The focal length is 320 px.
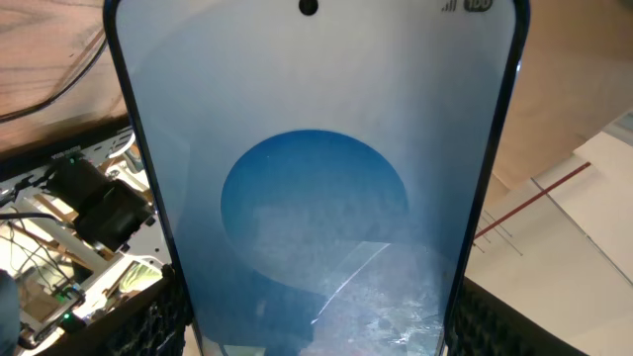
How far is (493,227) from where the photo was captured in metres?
3.230

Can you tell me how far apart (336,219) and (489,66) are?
0.148ft

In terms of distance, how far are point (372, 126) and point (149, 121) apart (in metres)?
0.048

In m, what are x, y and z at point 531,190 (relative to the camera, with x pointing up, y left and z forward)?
(-0.110, -2.002, 2.997)

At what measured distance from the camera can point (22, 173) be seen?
394mm

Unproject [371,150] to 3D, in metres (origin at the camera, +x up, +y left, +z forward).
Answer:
(0.006, -0.011, 0.070)

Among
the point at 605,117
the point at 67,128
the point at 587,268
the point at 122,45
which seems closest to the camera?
the point at 122,45

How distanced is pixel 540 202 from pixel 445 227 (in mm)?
3464

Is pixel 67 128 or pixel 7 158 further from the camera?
pixel 67 128

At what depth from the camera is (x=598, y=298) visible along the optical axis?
2201 mm

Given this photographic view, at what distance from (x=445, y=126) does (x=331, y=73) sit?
0.026 m

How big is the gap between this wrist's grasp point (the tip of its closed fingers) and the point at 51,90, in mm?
436

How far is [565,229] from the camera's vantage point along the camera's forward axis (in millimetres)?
2598

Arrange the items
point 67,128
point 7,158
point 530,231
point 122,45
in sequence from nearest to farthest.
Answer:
point 122,45
point 7,158
point 67,128
point 530,231

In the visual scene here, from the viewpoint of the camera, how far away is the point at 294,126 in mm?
68

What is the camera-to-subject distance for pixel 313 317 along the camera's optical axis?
9.0 cm

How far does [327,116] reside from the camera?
67 millimetres

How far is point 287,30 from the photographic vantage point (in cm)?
6.0

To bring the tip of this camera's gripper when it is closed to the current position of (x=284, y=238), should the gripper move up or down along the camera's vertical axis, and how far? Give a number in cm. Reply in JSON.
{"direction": "up", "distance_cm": 1.9}

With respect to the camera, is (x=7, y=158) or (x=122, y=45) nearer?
(x=122, y=45)

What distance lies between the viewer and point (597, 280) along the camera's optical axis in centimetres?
224.8

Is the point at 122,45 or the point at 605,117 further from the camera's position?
the point at 605,117

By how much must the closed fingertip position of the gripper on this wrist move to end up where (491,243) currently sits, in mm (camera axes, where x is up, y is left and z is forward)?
(-609, -1701, 3056)

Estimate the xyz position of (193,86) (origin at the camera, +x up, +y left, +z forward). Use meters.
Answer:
(0.019, 0.026, 0.065)

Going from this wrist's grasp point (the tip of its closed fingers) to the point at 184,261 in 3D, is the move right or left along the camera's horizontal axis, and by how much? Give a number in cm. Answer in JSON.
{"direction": "left", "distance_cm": 3.4}

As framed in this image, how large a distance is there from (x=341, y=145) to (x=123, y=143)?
616 millimetres
